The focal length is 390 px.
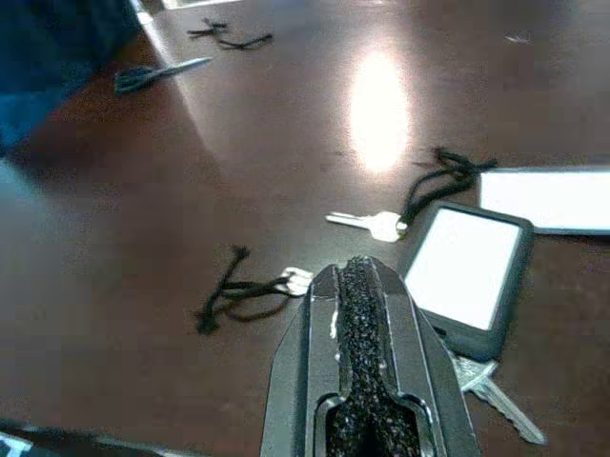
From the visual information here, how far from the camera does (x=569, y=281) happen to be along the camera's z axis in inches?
8.40

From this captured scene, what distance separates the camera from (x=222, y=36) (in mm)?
576

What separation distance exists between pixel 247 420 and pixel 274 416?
0.478ft

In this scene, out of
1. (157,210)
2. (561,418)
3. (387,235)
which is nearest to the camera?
(561,418)

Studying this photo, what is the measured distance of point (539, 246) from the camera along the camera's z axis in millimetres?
232

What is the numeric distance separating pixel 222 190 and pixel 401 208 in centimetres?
14.7

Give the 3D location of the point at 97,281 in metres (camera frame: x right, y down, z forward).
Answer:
(-0.151, 0.039, 0.277)

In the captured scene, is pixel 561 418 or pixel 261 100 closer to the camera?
pixel 561 418

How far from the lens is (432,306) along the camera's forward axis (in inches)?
8.18

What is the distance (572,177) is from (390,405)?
262mm

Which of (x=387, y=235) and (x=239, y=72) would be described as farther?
(x=239, y=72)

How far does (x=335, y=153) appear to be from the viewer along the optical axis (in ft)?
1.081

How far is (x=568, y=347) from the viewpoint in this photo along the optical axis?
187 millimetres

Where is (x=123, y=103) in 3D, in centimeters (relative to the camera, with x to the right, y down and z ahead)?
(-23.0, -15.5, 48.1)

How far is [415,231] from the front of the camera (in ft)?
0.835

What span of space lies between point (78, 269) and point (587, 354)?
0.324 metres

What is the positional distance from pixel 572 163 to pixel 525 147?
0.110 ft

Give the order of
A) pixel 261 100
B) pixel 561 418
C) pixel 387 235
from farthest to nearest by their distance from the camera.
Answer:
pixel 261 100
pixel 387 235
pixel 561 418

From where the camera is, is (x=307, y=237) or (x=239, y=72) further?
(x=239, y=72)

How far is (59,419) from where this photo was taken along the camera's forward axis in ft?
0.693

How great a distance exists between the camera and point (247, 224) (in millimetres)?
289

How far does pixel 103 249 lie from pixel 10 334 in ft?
0.261

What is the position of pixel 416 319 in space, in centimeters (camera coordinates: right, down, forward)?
(2.2, 1.9, 7.8)
